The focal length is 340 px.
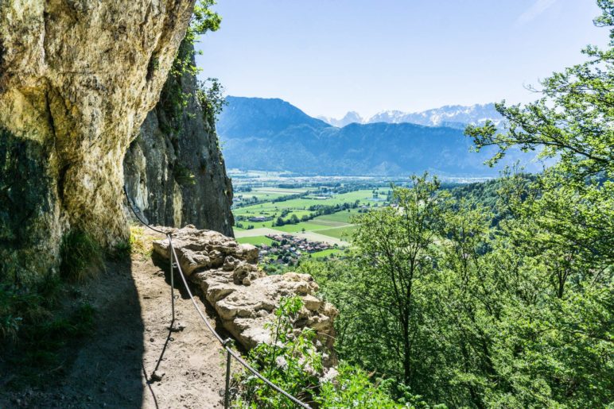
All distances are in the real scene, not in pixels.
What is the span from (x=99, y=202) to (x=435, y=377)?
61.8 ft

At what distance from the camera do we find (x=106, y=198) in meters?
10.4

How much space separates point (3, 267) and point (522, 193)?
89.4 ft

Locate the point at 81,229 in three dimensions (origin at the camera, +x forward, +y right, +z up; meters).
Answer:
(9.33, -6.22, -0.70)

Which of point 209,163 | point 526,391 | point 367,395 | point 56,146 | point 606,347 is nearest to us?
point 367,395

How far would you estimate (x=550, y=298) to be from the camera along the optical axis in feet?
50.3

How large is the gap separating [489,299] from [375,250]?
7186mm

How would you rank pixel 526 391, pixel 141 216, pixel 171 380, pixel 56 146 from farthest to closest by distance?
pixel 141 216 → pixel 526 391 → pixel 56 146 → pixel 171 380

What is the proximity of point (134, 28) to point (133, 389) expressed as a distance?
9.11 meters

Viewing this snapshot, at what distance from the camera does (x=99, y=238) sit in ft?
33.6

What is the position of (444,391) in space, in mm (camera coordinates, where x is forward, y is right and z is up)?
(19172, 7821, -10593)

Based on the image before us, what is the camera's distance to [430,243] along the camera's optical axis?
64.4 ft

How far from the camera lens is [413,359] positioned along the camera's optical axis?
19.2 metres

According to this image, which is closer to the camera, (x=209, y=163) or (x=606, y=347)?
(x=606, y=347)

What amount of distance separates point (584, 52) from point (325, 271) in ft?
117

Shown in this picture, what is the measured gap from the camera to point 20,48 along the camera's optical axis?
21.2 feet

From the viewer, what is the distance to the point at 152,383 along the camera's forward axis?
6438mm

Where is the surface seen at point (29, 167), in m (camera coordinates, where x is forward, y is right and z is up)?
(7.38, -6.06, 0.80)

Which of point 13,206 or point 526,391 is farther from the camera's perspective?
point 526,391

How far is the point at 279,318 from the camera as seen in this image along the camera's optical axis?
579 centimetres

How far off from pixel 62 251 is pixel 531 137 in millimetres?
15600

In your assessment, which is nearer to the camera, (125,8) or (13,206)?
(13,206)

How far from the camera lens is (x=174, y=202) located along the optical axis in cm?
2516
